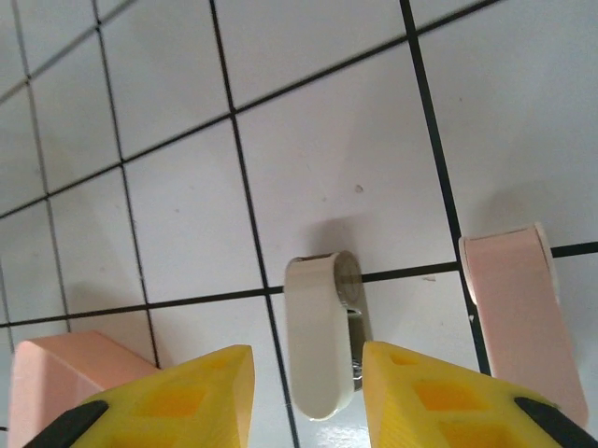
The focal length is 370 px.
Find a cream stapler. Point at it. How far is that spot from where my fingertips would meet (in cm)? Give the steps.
Where the fingertips would meet: at (306, 363), depth ≈ 9.3 cm
Cream stapler: at (318, 313), depth ≈ 14.8 cm
Forward = object depth − fingertip depth = 14.8 − 9.3 = 5.5 cm
Right of the fingertips ≈ 0.6 cm
Down from the fingertips ≈ 0.0 cm
Distance = √(forward² + right² + down²) = √(5.5² + 0.6² + 0.0²) = 5.5 cm
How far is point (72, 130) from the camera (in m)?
0.28
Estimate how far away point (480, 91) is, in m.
0.15
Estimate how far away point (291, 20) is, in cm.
18.5
